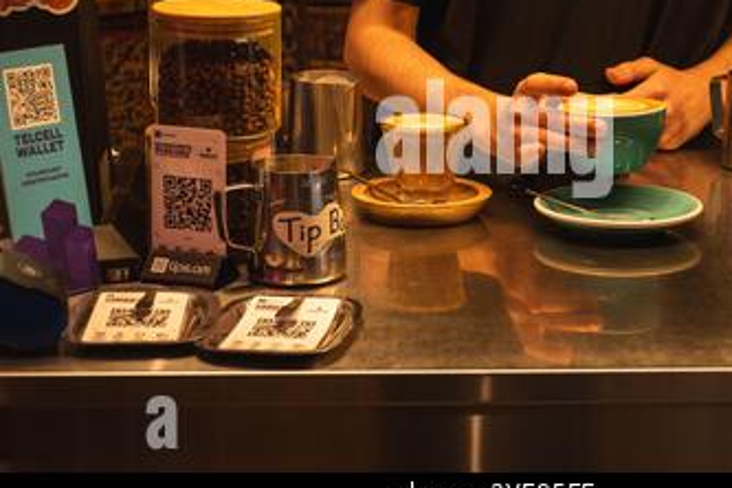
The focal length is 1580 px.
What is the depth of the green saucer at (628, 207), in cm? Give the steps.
Edges: (534, 207), (704, 207)
Real size ≈ 18.3 cm
Size in the image = 704 - 534 = 170 px
Depth = focal length · real size / size in the image = 1580 · 18.3 / 170 = 170.1 cm
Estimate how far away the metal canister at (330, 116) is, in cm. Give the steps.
Edges: (341, 70), (341, 173)
Real size ≈ 12.4 cm
Size in the image = 173 - 70 = 103 px
Depth = focal length · real size / size in the image = 1580 · 12.4 / 103 = 190.2 cm
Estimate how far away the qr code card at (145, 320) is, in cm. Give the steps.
Edges: (87, 319), (188, 317)
Real size ≈ 8.9 cm
Size in the image = √((188 - 87)² + (319 - 317)²) = 101 px
Depth = focal length · real size / size in the image = 1580 · 8.9 / 101 = 139.2 cm
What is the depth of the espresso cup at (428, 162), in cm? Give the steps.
Edges: (422, 112), (422, 201)
Real size ≈ 9.8 cm
Size in the image = 201 - 112 = 89 px
Depth = focal length · real size / size in the image = 1580 · 9.8 / 89 = 174.0 cm
